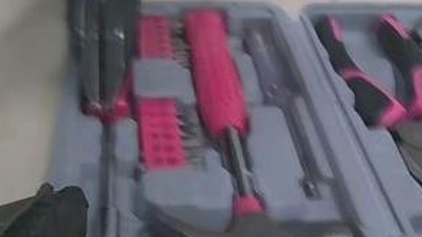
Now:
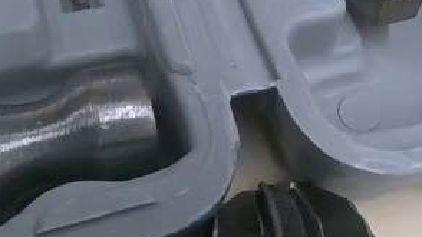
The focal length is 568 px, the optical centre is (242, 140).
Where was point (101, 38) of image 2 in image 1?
[328, 212]
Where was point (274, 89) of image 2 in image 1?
out of view
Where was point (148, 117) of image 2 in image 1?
out of view
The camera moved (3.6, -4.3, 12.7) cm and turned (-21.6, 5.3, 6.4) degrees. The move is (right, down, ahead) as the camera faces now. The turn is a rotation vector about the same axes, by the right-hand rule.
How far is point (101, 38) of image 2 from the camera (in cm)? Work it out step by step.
In image 1: (328, 212)
Lens distortion: small
With the camera's turn undone = (328, 212) rotated by (21.6, -5.3, -6.4) degrees = (271, -12)
Shift in x = 271 − 101 = 170 px
Pixels from centre = 271 − 242 = 29 px
Depth = (focal length × move right − pixels from centre × move ahead) / shift = (568 × 3.6 − 29 × 12.7) / 170 = (2044.8 − 368.3) / 170 = 1676.5 / 170 = 9.9 cm
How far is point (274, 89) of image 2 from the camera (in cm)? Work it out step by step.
In image 1: out of view, so can't triangulate
Depth by eye ≈ 9.0 cm
